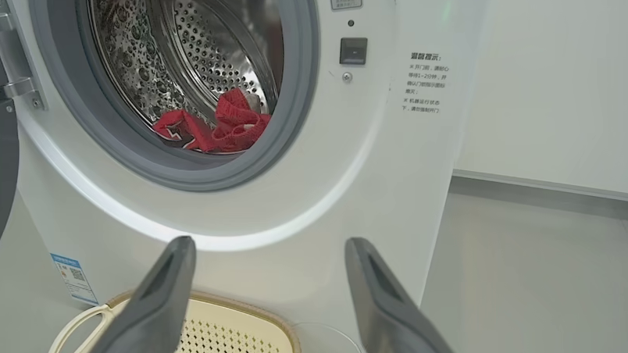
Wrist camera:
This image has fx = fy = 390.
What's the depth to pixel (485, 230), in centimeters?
About 85.1 cm.

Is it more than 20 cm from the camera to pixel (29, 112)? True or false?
true

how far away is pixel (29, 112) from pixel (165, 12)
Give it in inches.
roughly 13.2 in

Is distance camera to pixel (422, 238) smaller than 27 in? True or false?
true

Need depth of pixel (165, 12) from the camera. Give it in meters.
It's roughly 0.661 m from the lens.

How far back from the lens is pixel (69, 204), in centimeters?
Around 45.6 cm.

